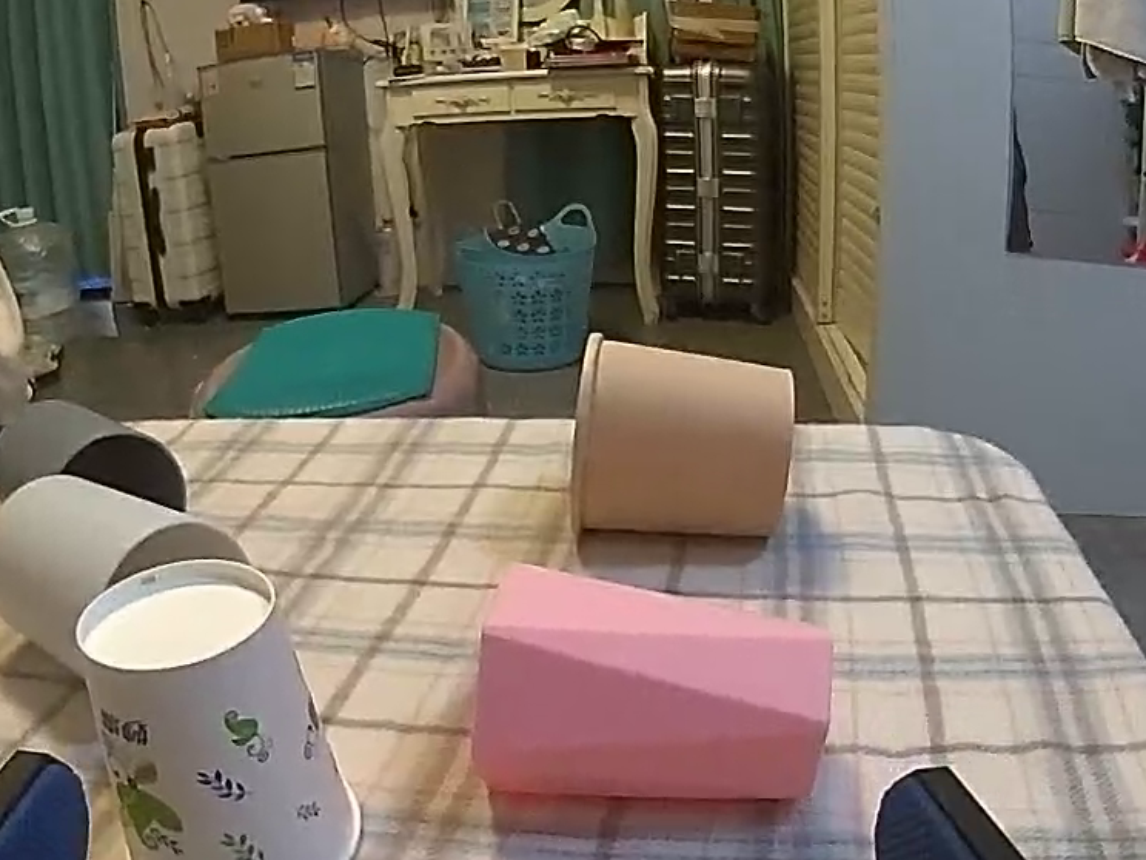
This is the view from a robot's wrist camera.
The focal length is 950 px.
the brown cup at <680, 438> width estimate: 8.9 cm
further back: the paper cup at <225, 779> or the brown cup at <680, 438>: the brown cup
